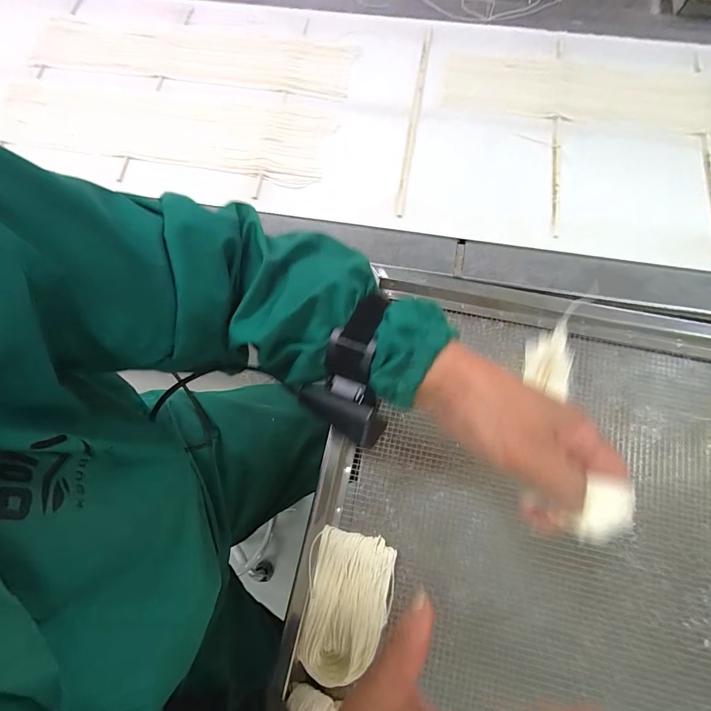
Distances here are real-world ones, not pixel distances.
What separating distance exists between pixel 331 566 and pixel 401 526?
8.7 centimetres

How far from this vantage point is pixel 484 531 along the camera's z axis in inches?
16.42

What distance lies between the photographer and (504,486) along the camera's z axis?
0.43 metres

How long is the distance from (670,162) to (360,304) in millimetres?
543

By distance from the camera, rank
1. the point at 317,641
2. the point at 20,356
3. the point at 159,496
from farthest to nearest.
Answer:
the point at 317,641 → the point at 159,496 → the point at 20,356

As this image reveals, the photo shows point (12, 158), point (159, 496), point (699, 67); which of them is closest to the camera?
point (12, 158)

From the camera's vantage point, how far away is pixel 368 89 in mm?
600

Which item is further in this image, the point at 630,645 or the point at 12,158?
the point at 630,645

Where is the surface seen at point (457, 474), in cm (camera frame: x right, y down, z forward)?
(11.7, 13.9, 44.2)

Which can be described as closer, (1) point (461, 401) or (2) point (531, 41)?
(1) point (461, 401)

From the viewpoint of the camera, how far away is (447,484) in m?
0.44

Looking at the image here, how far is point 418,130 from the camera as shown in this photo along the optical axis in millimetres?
573

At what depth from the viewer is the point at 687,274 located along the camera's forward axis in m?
0.49

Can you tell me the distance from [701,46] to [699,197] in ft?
0.94

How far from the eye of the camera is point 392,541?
41.9cm

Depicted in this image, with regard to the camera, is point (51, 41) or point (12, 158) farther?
point (51, 41)

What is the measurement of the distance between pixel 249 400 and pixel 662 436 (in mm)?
504

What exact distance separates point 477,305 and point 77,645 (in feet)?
1.61

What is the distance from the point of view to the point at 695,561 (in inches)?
15.96

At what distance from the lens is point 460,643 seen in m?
0.39

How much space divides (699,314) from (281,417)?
0.53 m

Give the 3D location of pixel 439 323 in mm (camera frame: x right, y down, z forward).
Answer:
(57, -21, 266)

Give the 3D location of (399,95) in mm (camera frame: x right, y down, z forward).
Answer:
(65, -384, 586)
